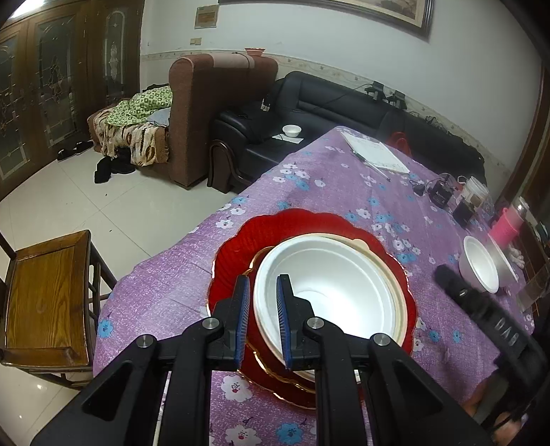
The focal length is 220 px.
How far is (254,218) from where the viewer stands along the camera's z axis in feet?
0.718

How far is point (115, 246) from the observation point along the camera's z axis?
0.987 metres

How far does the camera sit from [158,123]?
1.248m

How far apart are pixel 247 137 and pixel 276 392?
4.138 ft

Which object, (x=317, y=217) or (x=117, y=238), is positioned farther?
(x=117, y=238)

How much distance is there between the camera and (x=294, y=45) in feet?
4.529

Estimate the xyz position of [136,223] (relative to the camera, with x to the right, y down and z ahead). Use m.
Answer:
(-0.839, 0.004, 1.131)

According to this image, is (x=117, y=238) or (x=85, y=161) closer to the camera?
(x=117, y=238)

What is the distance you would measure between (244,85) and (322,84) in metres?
0.569

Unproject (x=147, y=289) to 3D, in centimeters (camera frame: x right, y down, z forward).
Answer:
(-12.1, 6.4, 17.5)

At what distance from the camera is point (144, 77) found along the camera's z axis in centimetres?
214.2

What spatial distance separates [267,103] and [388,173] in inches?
51.26

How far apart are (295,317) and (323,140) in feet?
1.774

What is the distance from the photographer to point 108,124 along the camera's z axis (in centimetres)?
135.2

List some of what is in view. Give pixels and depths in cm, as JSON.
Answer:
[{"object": "red plate", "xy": [238, 247], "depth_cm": 19.1}, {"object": "white bowl", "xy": [330, 293], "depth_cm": 18.4}]

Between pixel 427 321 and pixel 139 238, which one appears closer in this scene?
pixel 427 321

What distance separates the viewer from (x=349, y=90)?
1325 mm

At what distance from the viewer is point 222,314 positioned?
84mm
